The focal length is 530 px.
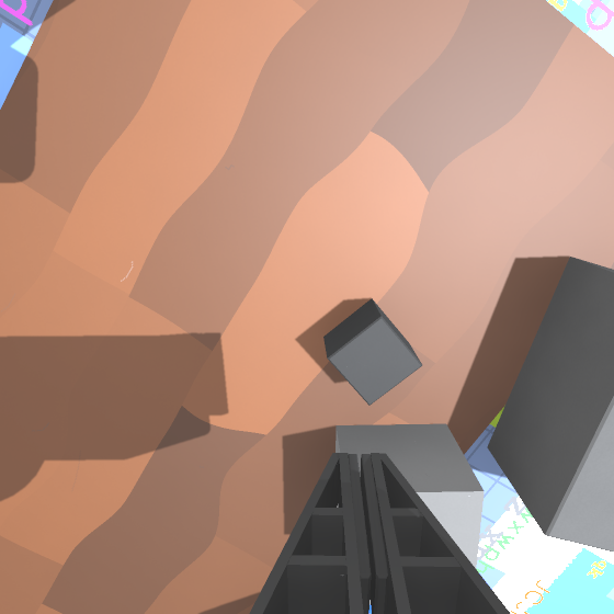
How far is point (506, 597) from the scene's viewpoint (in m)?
0.26

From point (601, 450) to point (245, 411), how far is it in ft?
0.44

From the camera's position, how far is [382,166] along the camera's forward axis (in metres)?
0.20

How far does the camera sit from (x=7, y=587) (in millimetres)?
251

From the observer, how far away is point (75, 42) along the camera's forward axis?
187 mm

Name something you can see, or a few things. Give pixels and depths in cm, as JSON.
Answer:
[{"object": "cube", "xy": [371, 352], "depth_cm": 19.6}]

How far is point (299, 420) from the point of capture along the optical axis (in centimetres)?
23.1

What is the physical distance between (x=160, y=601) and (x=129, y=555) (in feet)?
0.10

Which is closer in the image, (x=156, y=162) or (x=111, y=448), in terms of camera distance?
(x=156, y=162)

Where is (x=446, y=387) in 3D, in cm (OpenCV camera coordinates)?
(6.0, 3.4, 22.8)

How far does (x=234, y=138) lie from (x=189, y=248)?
0.04 metres

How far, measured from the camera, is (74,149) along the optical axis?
0.648 feet

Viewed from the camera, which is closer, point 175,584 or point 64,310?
point 64,310

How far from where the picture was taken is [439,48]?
19.1 centimetres

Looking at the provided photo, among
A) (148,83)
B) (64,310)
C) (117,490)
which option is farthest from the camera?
(117,490)

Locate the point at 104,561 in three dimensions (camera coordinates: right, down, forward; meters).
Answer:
(-0.094, 0.119, 0.248)

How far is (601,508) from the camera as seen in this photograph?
0.18 metres

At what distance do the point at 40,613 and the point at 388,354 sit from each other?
0.21m
